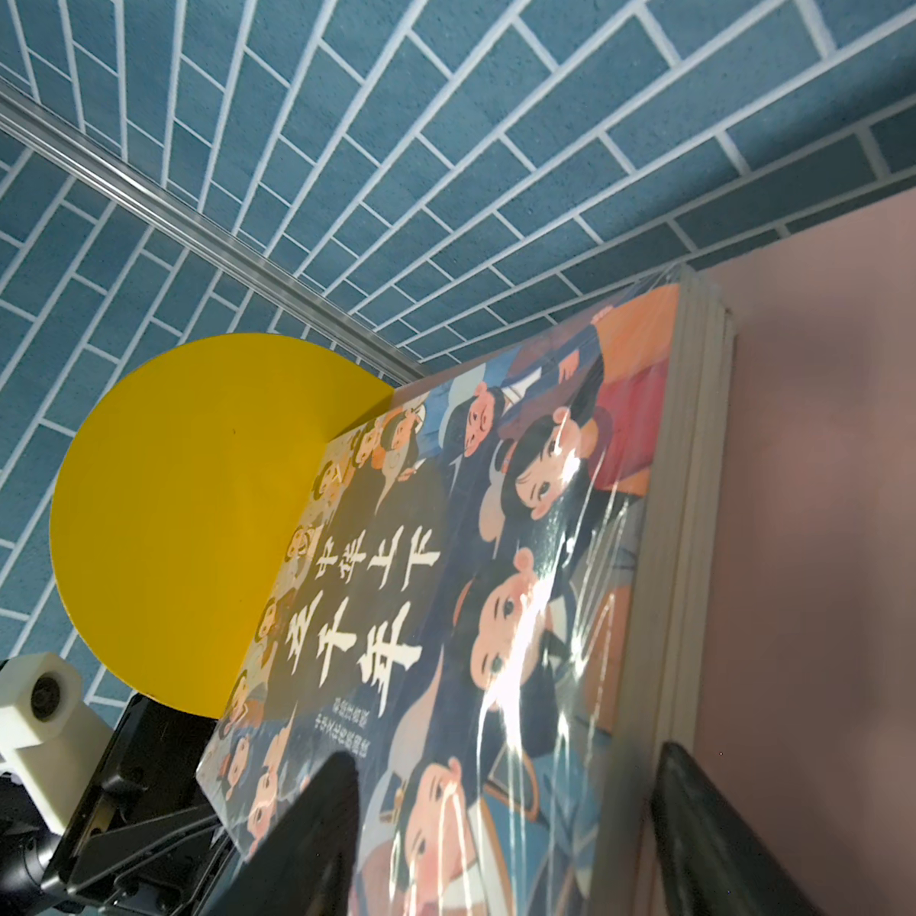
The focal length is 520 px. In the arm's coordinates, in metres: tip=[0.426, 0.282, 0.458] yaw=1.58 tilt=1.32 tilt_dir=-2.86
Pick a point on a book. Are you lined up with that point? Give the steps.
Book: pixel (476, 643)
Spot straight below the gripper: (533, 786)
Error right in the image ≈ -0.017 m
Error up in the image ≈ 0.032 m
Image right, in the arm's axes = (cos(yaw), sin(yaw)) = (cos(1.58), sin(1.58)) = (-0.009, 1.000)
Image up, in the arm's axes = (-sin(yaw), cos(yaw)) = (-1.000, -0.009)
Move = error right × image right + error up × image up = -0.017 × (-0.009, 1.000) + 0.032 × (-1.000, -0.009) = (-0.032, -0.017) m
New position = tip + move = (0.426, 0.282) + (-0.032, -0.017) = (0.394, 0.265) m
Length of the move = √((-0.032)² + (-0.017)²) = 0.036 m
Lined up (within 0.02 m)? 0.036 ≥ 0.02, so no
